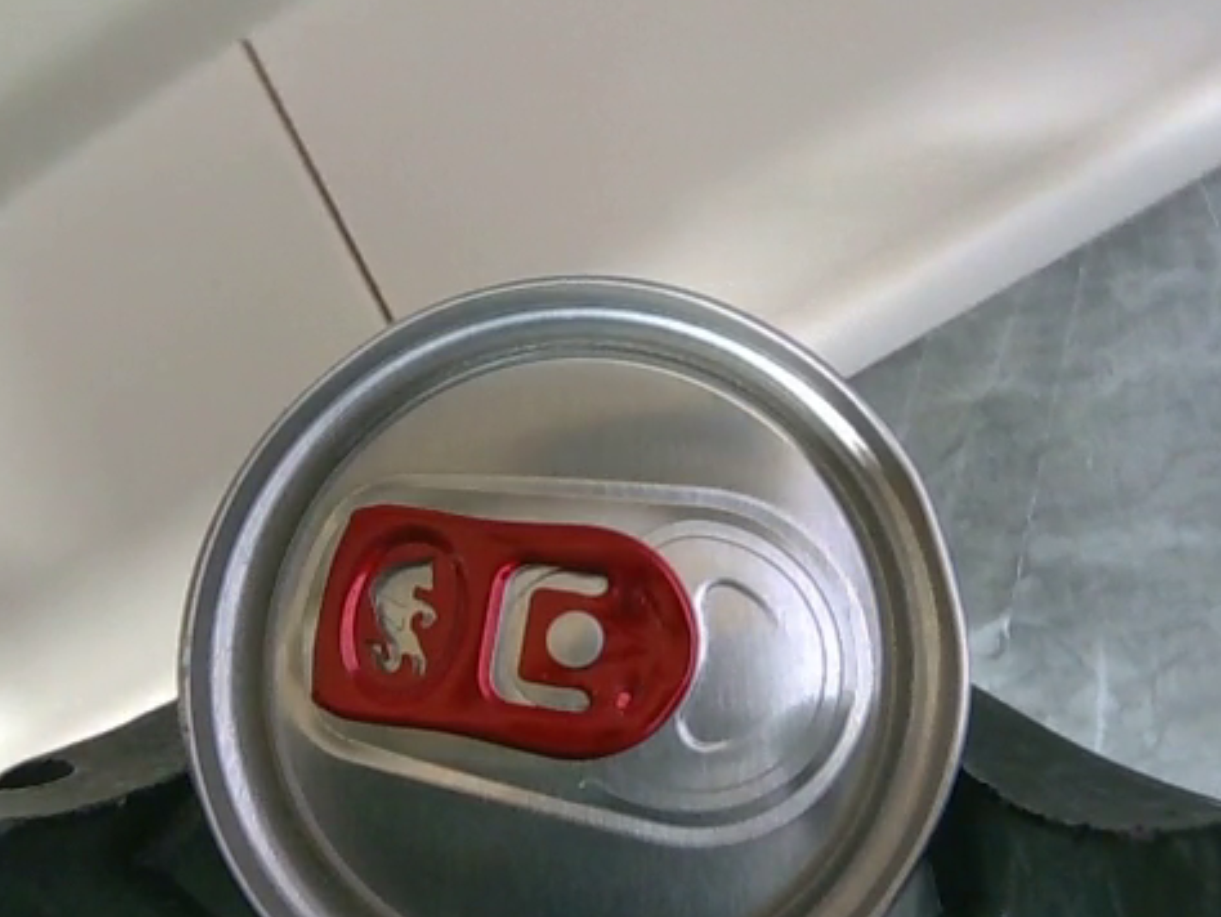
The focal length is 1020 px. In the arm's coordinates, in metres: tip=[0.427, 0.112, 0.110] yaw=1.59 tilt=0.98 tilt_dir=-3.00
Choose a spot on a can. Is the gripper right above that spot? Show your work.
Can: pixel (573, 640)
Where the gripper would land: (688, 584)
Offset right in the image ≈ 0.016 m (as if seen from straight overhead; perspective puts the point's pixel left of the landing spot)
Offset up in the image ≈ 0.000 m
Image right, in the arm's axes = (cos(yaw), sin(yaw)) = (cos(1.59), sin(1.59)) = (-0.019, 1.000)
Image up, in the arm's axes = (-sin(yaw), cos(yaw)) = (-1.000, -0.019)
Move = offset right × image right + offset up × image up = 0.016 × (-0.019, 1.000) + 0.000 × (-1.000, -0.019) = (0.000, 0.016) m
New position = tip + move = (0.427, 0.112) + (0.000, 0.016) = (0.427, 0.128) m
Length of the move = √(0.000² + 0.016²) = 0.016 m
Lined up (within 0.02 m)? 0.016 < 0.02, so yes
